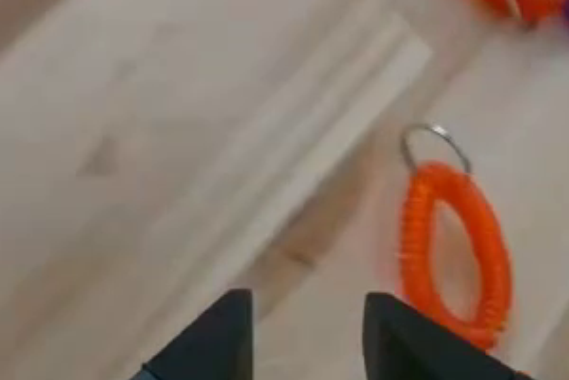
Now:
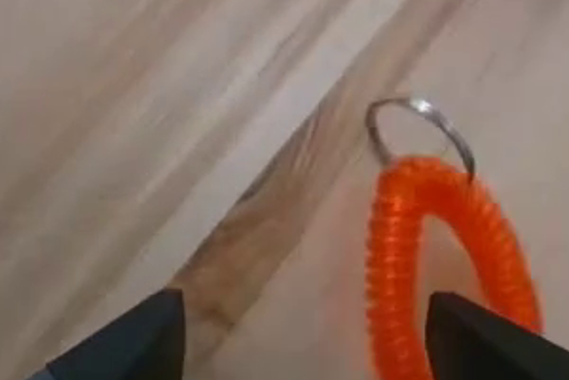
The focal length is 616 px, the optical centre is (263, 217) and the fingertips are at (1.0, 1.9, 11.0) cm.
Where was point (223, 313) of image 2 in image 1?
[306, 258]
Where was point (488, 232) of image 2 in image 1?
[479, 216]
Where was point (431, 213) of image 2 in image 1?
[442, 200]
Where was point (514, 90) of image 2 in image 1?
[501, 123]
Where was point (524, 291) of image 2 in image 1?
[502, 257]
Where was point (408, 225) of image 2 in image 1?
[427, 207]
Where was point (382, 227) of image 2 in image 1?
[410, 207]
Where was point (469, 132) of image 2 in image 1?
[469, 148]
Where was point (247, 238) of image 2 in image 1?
[324, 209]
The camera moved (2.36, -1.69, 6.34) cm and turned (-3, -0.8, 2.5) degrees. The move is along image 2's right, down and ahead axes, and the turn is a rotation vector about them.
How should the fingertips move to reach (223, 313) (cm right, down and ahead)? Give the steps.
Same point in image 1: (306, 258)
Lens distortion: small
With the camera's turn undone = (306, 258) rotated by (3, 0.8, -2.5) degrees = (316, 224)
Shift in x = 316 - 223 = 93 px
Pixels from centre = 316 - 263 = 53 px
Depth = (focal length · move right - pixels from centre · move ahead) / shift = (616 · 2.36 - 53 · 6.34) / 93 = (1453.76 - 336.02) / 93 = 1117.74 / 93 = 12.0 cm
Right of the camera = (x - centre x) · depth / focal length = (223 - 263) · 12.0 / 616 = -0.8 cm
Down from the camera = (y - centre y) · depth / focal length = (313 - 217) · 12.0 / 616 = 1.9 cm
Offset = (right, down, depth) - fingertips = (-0.8, 1.9, 12.0) - (1.0, 1.9, 11.0) = (-1.8, 0.0, 1.0) cm
Would closing now pinch that exact spot? maybe
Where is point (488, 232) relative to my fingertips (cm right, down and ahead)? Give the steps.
Same point in image 1: (479, 216)
Lens distortion: small
With the camera's turn undone = (479, 216) rotated by (3, 0.8, -2.5) degrees = (488, 174)
Shift in y = 174 - 232 = -58 px
Pixels from centre = 174 - 217 = -43 px
Depth = (focal length · move down - pixels from centre · move ahead) / shift = (616 · (-1.69) - (-43) · 6.34) / (-58) = (-1041.04 - (-272.62)) / (-58) = -768.42 / (-58) = 13.2 cm
Right of the camera = (x - centre x) · depth / focal length = (488 - 263) · 13.2 / 616 = 4.8 cm
Down from the camera = (y - centre y) · depth / focal length = (232 - 217) · 13.2 / 616 = 0.3 cm
Offset = (right, down, depth) - fingertips = (4.8, 0.3, 13.2) - (1.0, 1.9, 11.0) = (3.8, -1.6, 2.2) cm
Would closing now pinch that exact spot? no
